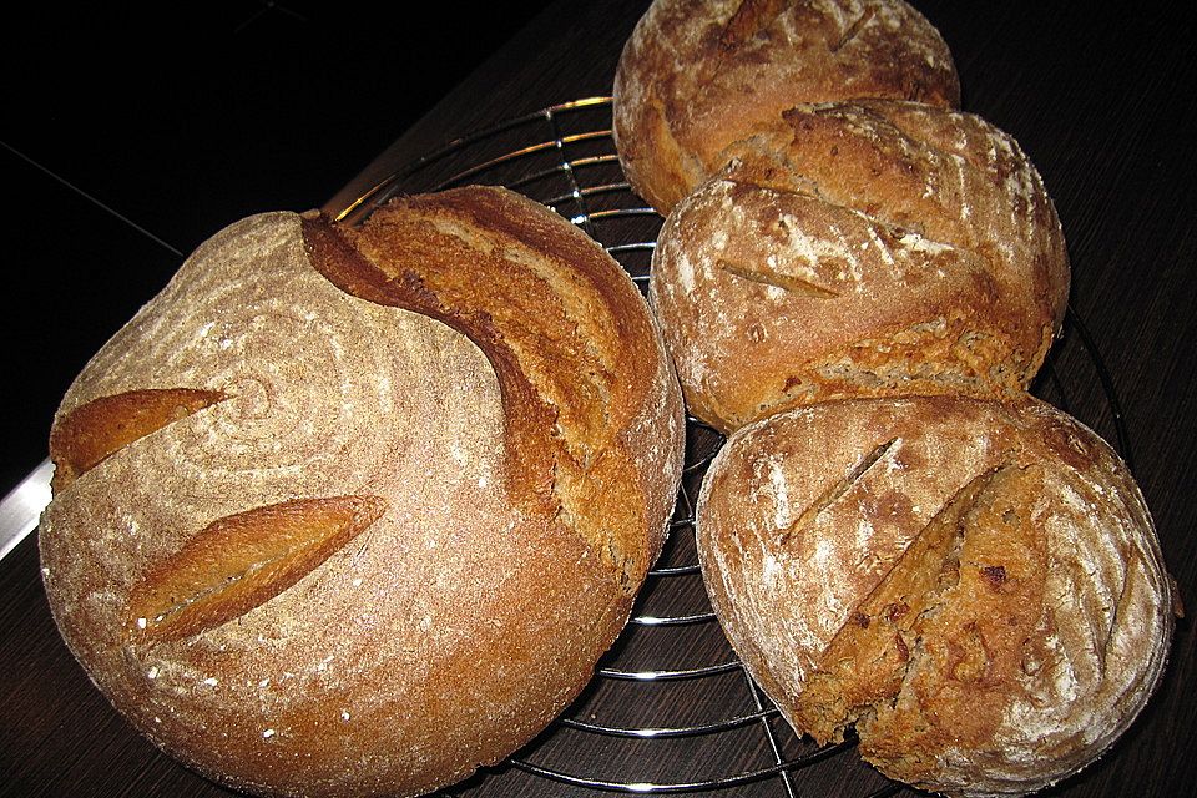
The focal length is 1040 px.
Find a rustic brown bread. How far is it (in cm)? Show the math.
Pixel: (859, 264)
Endpoints: (653, 302), (1057, 227)
Apparent size = sqrt((1057 - 653)**2 + (302 - 227)**2) = 411 px
Real size ~ 14.5 cm
Depth = focal length * real size / apparent size = 1040 * 14.5 / 411 = 36.7 cm
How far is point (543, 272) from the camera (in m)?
0.371
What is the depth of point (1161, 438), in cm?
43.9
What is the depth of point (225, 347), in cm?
33.9
